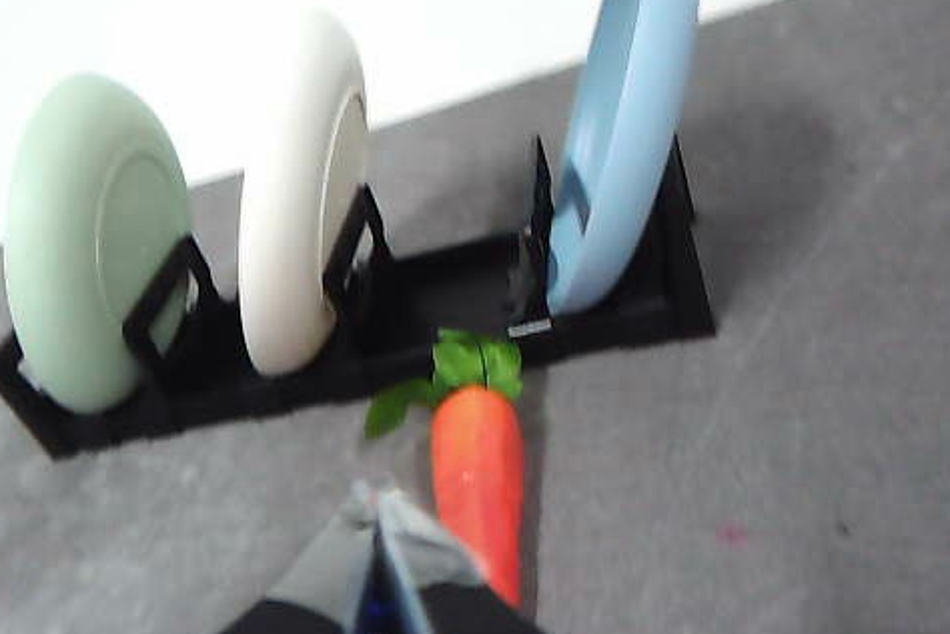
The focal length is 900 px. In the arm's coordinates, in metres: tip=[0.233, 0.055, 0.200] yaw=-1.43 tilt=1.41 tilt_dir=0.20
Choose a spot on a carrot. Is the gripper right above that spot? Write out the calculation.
Carrot: at (478, 466)
Spot straight below the gripper: below the image
Gap right in the image ~ -0.008 m
Gap up in the image ~ 0.190 m
Image right, in the arm's axes = (cos(yaw), sin(yaw)) = (cos(-1.43), sin(-1.43)) = (0.140, -0.990)
Image up, in the arm's axes = (-sin(yaw), cos(yaw)) = (0.990, 0.140)
Move = gap right * image right + gap up * image up = -0.008 * (0.140, -0.990) + 0.190 * (0.990, 0.140) = (0.187, 0.035) m
Goal = tip + move = (0.233, 0.055) + (0.187, 0.035) = (0.420, 0.090) m
Distance to move = sqrt(0.187**2 + 0.035**2) = 0.190 m
Lined up (within 0.02 m)? 0.190 >= 0.02, so no
